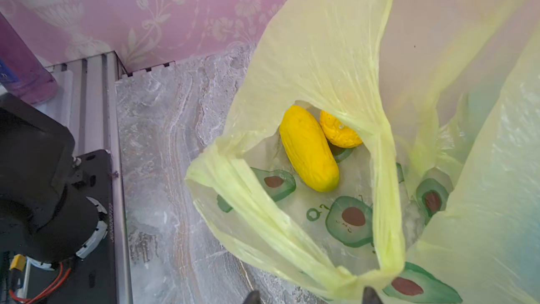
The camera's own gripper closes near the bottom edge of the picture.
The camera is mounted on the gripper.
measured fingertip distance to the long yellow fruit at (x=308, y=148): 23.0 cm.
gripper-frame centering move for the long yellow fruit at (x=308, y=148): Right by 0.2 cm, down by 6.2 cm.
